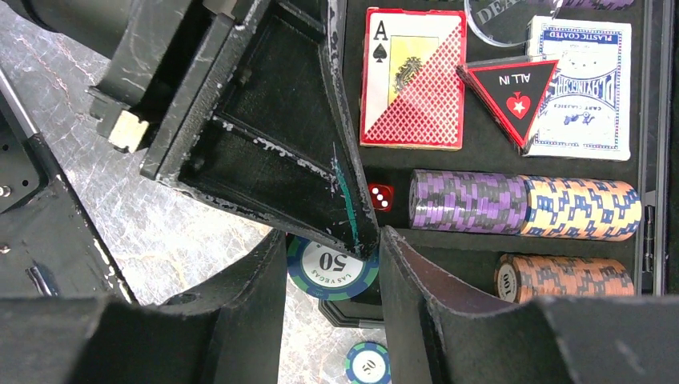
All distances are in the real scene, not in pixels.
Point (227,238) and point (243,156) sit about 212 mm from each other.
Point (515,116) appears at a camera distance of 213 mm.
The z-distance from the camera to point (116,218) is 317 mm.
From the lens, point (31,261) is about 321 mm away.
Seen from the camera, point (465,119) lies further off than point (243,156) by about 116 mm.
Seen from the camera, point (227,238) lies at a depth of 306 mm.
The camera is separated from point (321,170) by 121 mm.
